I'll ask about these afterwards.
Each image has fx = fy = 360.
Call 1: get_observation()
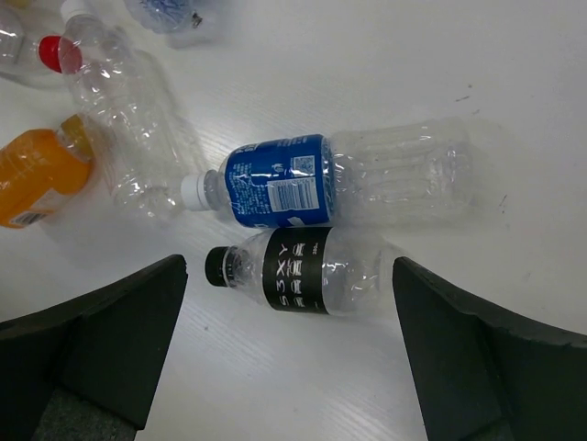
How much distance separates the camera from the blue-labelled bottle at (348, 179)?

around 294 mm

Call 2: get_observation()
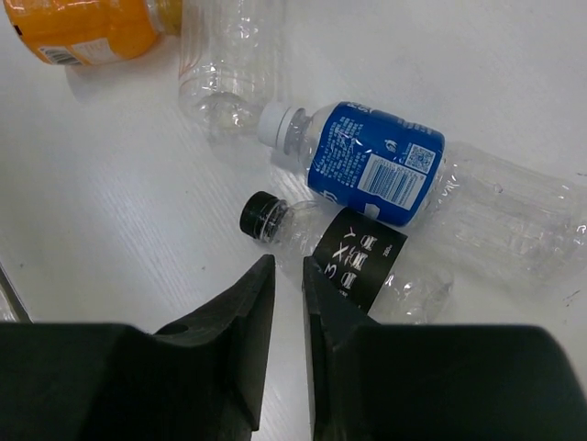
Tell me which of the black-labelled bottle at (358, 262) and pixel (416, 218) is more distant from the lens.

pixel (416, 218)

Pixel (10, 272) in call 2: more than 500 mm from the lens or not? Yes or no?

no

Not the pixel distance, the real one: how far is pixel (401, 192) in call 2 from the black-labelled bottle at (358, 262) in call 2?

around 47 mm

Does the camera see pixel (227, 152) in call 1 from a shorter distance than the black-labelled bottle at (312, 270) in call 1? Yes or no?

no

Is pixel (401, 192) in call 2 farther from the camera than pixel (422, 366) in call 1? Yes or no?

yes

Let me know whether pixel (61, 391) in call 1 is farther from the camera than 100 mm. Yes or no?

no

